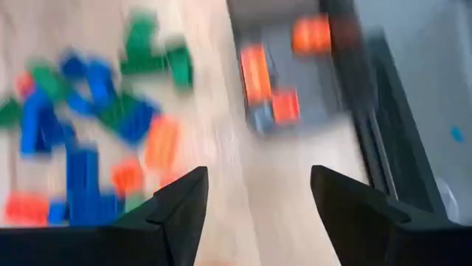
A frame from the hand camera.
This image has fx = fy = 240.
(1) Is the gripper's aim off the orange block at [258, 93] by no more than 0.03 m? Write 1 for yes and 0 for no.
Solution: 1
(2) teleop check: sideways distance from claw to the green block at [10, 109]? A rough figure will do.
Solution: Looks like 0.34 m left.
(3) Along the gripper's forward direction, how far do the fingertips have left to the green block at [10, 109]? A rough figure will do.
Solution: 0.24 m ahead.
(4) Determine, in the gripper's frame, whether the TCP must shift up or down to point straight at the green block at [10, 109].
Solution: The gripper should go down.
